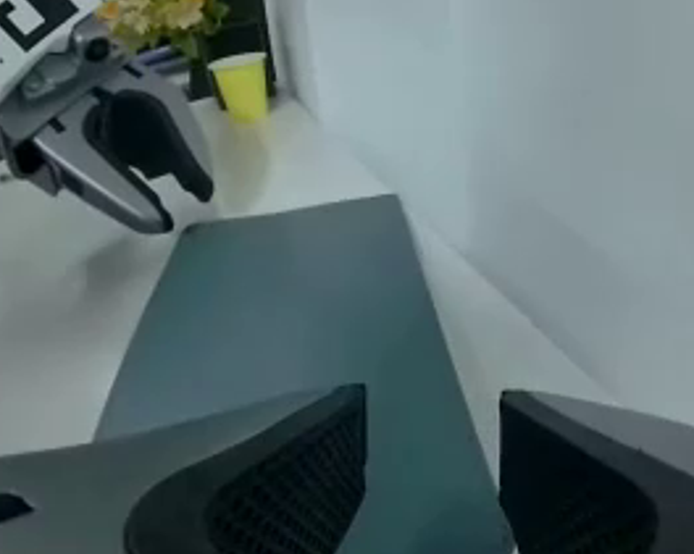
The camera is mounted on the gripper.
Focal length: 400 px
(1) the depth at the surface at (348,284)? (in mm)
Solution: Approximately 224mm.
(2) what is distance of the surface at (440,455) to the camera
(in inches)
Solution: Approximately 6in.
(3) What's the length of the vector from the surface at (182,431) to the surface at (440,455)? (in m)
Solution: Approximately 0.10m.
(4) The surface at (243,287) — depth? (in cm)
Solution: Approximately 24cm.
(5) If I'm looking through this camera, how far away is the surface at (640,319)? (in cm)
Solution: Approximately 13cm.
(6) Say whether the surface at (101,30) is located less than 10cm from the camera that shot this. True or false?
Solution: False.
